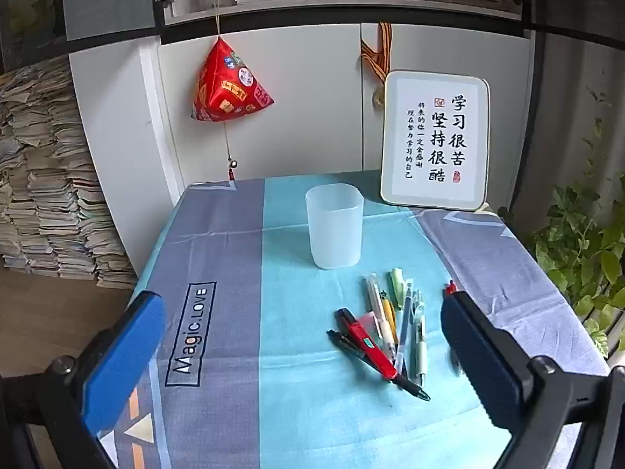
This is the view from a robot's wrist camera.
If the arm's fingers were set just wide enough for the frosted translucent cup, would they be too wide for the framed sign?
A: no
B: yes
A
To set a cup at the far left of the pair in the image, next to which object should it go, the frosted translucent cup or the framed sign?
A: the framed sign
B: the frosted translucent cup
B
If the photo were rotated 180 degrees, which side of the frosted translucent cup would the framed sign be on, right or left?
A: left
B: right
A
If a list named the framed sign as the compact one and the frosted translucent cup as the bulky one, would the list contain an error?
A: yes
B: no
A
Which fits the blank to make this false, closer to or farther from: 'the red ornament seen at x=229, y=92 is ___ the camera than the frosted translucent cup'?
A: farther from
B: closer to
B
